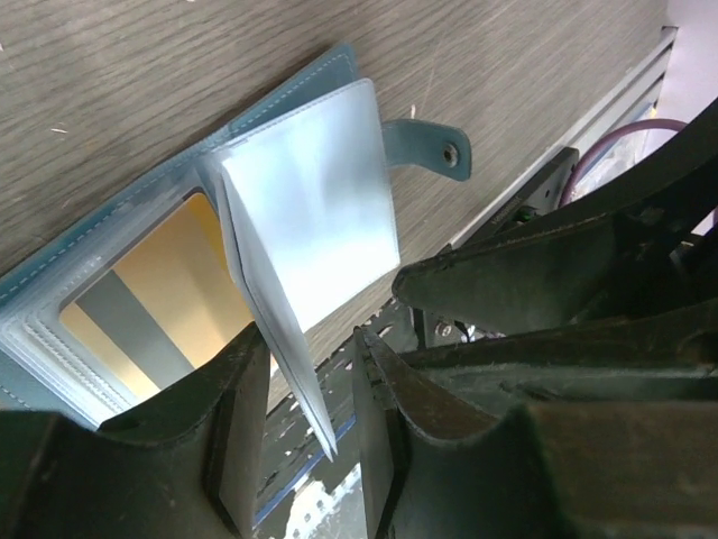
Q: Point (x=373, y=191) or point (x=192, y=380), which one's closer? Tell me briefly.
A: Closer: point (x=192, y=380)
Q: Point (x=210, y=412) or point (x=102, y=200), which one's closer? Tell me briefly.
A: Closer: point (x=210, y=412)
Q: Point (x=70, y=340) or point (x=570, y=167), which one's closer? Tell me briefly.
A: Closer: point (x=70, y=340)
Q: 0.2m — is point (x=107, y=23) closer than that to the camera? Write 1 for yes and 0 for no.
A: 1
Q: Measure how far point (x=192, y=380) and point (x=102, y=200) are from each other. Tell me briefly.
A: Around 0.070m.
